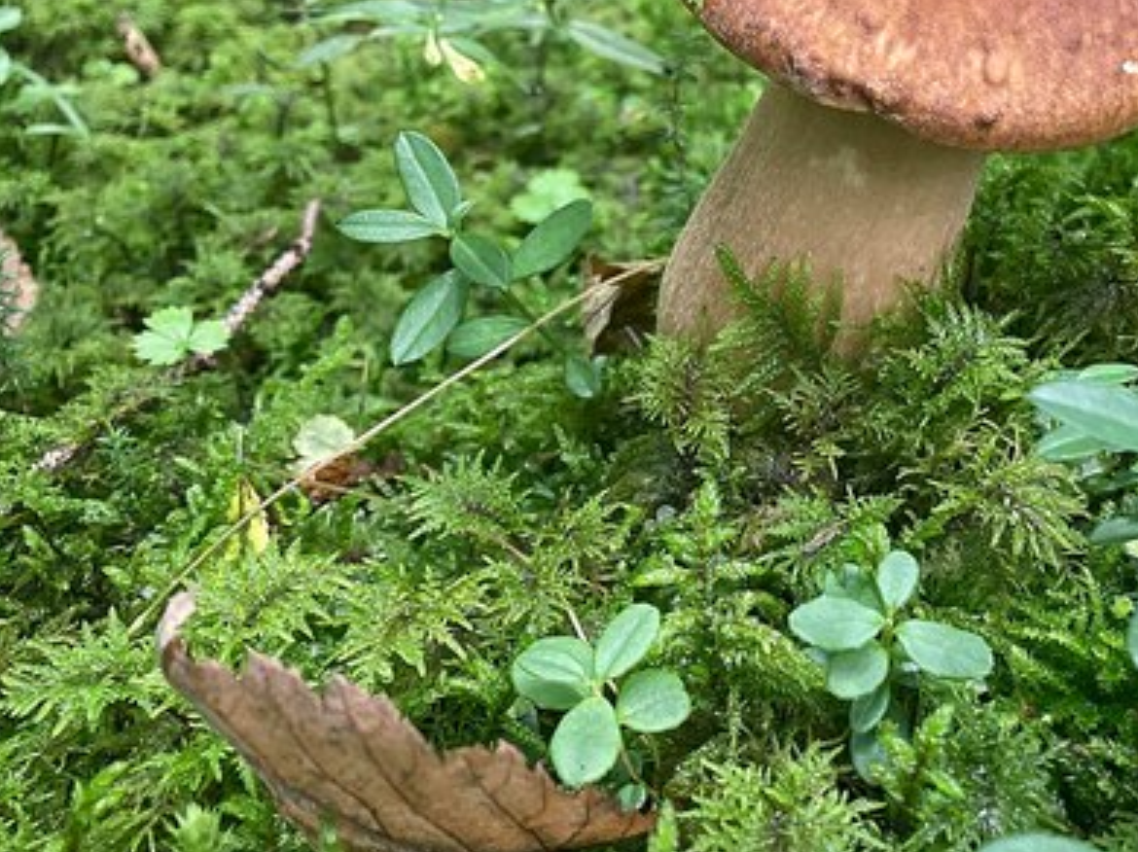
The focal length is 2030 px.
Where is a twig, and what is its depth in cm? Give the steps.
Position in the image: (372, 436)
Endpoints: (126, 628), (634, 266)
Apparent size = sqrt((634 - 126)**2 + (628 - 266)**2) = 624 px
Actual size ~ 12.3 cm
Distance = focal length * actual size / apparent size = 2030 * 12.3 / 624 = 40.0 cm
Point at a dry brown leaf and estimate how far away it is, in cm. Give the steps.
Position in the image: (392, 774)
Endpoints: (164, 675), (643, 833)
Apparent size = sqrt((643 - 164)**2 + (833 - 675)**2) = 504 px
Actual size ~ 7.8 cm
Distance = focal length * actual size / apparent size = 2030 * 7.8 / 504 = 31.4 cm
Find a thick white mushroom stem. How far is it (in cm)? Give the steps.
Position in the image: (821, 214)
Endpoints: (663, 272), (978, 164)
Apparent size = sqrt((978 - 663)**2 + (272 - 164)**2) = 333 px
Actual size ~ 6.9 cm
Distance = focal length * actual size / apparent size = 2030 * 6.9 / 333 = 42.1 cm
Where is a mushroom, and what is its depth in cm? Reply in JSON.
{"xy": [908, 53], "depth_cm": 36.6}
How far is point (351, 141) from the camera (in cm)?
56.6
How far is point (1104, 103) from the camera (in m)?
0.377
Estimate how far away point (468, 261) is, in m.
0.413
